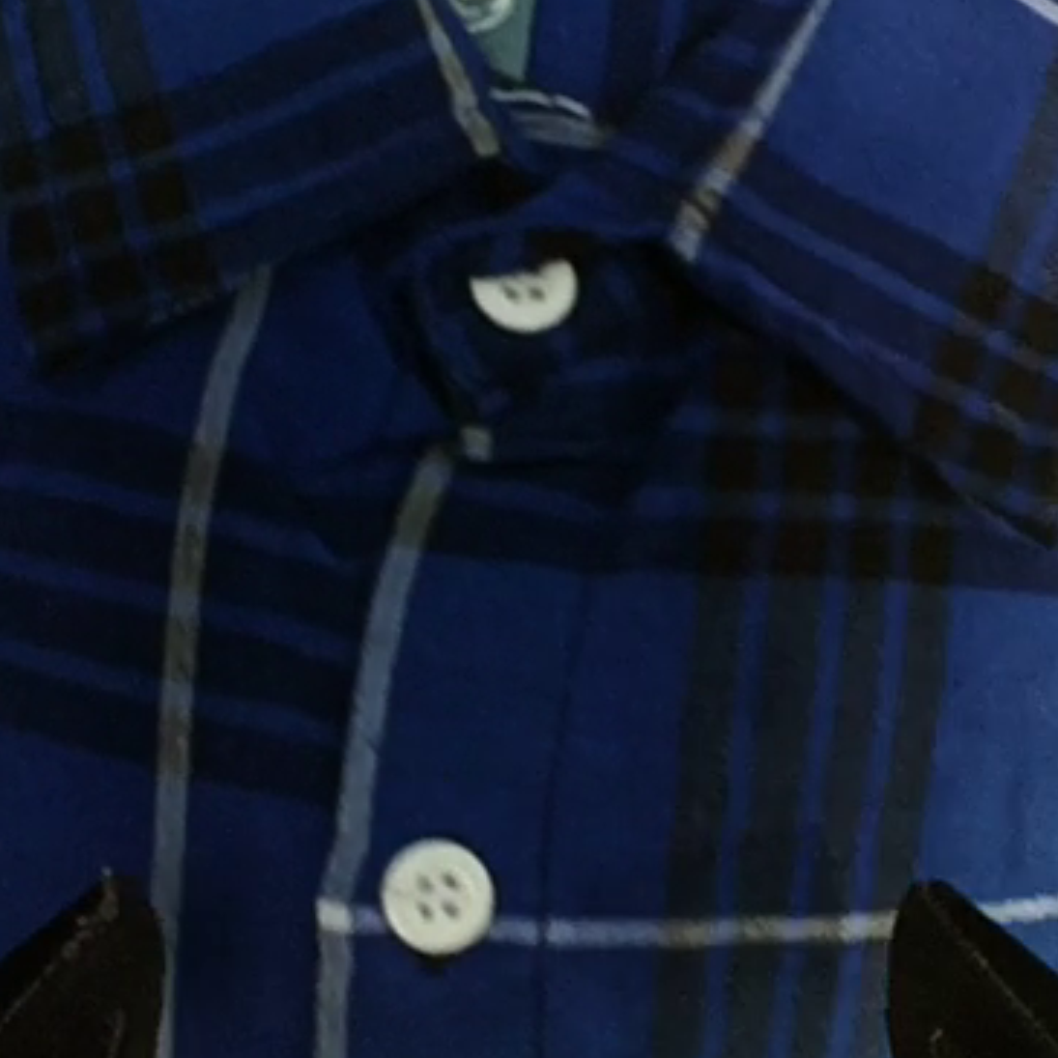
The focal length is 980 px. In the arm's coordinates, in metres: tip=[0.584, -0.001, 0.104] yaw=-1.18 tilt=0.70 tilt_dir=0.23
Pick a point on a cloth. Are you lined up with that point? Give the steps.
Cloth: pixel (94, 482)
Where the gripper would land if lowered straight down: (515, 930)
Error right in the image ~ -0.049 m
Error up in the image ~ 0.049 m
Image right, in the arm's axes = (cos(yaw), sin(yaw)) = (cos(-1.18), sin(-1.18)) = (0.381, -0.925)
Image up, in the arm's axes = (-sin(yaw), cos(yaw)) = (0.925, 0.381)
Move = error right * image right + error up * image up = -0.049 * (0.381, -0.925) + 0.049 * (0.925, 0.381) = (0.027, 0.064) m
Target = tip + move = (0.584, -0.001) + (0.027, 0.064) = (0.611, 0.063) m
Distance to move = sqrt(0.027**2 + 0.064**2) = 0.069 m
Lined up (within 0.02 m)? 0.069 >= 0.02, so no
